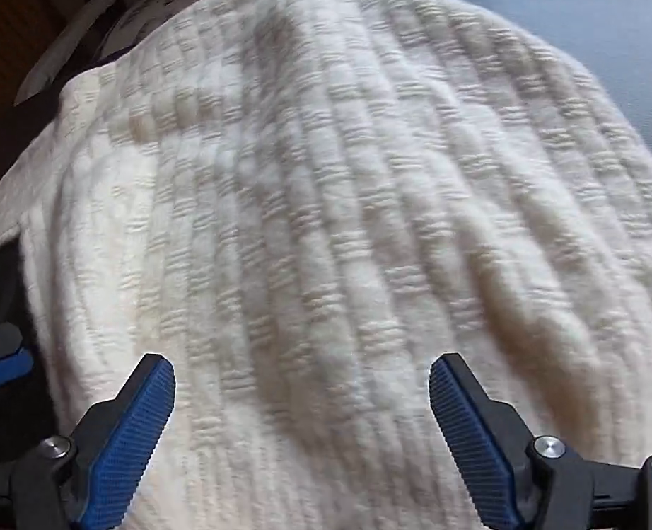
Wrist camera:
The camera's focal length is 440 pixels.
the surface at 291,355 camera range - 16.7 cm.
the surface at 233,356 camera range - 18.4 cm.
the surface at 280,366 camera range - 16.9 cm.
the surface at 496,434 camera range - 8.0 cm.
the surface at 207,207 camera range - 23.7 cm.
the surface at 259,471 camera range - 15.5 cm.
the surface at 563,289 camera range - 14.0 cm.
